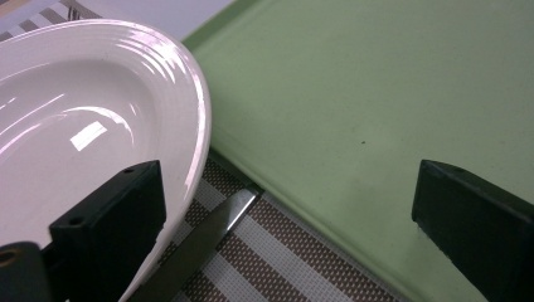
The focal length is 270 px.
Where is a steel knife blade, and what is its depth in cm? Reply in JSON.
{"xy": [208, 232], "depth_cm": 13.7}
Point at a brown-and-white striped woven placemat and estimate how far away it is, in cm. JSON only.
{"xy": [277, 251], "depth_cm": 12.8}
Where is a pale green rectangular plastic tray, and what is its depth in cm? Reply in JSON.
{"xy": [352, 107], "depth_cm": 16.8}
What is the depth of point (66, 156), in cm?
17.6
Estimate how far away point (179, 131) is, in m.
0.146
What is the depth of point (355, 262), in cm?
12.1
